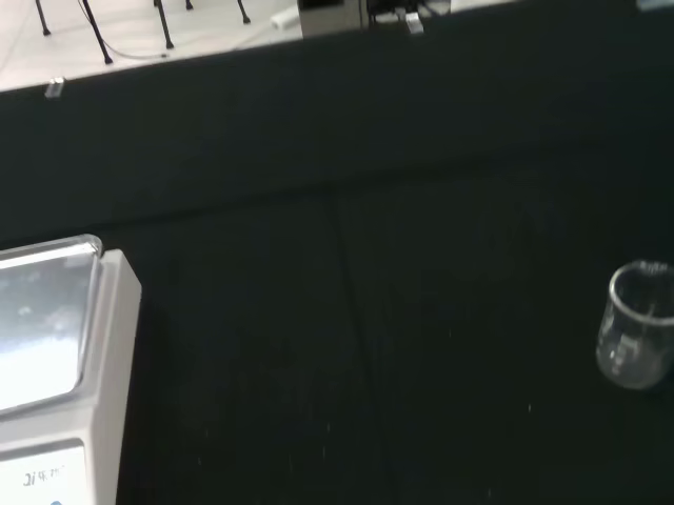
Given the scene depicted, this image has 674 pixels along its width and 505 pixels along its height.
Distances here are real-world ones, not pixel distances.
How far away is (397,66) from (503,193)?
0.285m

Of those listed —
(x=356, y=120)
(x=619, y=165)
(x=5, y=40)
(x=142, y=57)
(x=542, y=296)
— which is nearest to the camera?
(x=542, y=296)

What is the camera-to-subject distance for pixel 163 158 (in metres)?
0.745

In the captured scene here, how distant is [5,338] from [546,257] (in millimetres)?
438

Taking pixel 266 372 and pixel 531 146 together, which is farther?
pixel 531 146

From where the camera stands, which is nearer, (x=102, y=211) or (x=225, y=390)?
(x=225, y=390)

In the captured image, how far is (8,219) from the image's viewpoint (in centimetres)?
69.6

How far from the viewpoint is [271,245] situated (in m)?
0.618

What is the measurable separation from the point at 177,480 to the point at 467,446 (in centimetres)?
20.4

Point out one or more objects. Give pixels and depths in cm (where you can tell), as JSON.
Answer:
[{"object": "scale", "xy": [57, 357], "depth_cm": 45.6}, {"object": "beaker", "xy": [636, 340]}]

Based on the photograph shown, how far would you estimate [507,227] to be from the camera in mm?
598

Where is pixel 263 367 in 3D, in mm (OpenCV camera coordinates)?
(-61, 92, 516)

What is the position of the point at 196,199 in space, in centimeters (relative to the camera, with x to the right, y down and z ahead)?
(-15.2, -5.8, 68.4)

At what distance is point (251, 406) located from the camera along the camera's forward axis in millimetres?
492

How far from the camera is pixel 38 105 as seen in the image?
2.848 ft

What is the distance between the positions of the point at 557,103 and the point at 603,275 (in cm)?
26.7

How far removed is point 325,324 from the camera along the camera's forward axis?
540 mm

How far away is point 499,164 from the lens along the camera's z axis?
66.6cm
